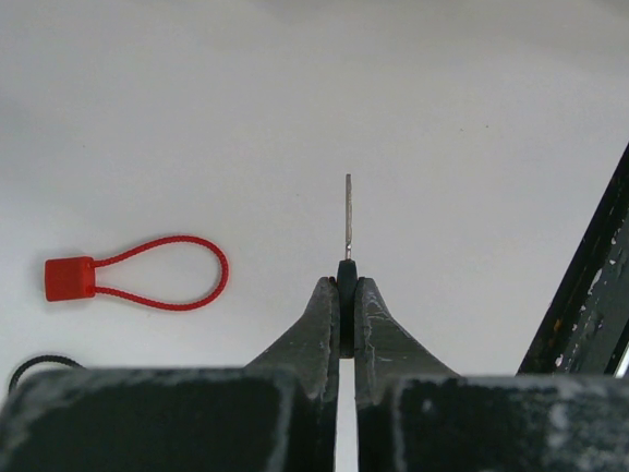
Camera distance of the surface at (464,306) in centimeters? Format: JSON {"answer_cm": 38.3}
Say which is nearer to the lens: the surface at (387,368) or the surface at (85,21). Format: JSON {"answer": "surface at (387,368)"}
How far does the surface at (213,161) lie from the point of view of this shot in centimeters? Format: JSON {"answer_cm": 40.4}
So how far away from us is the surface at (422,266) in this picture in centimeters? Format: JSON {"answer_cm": 38.8}
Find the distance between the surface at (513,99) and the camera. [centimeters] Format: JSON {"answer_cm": 39.1}
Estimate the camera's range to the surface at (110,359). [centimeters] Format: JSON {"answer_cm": 39.9}
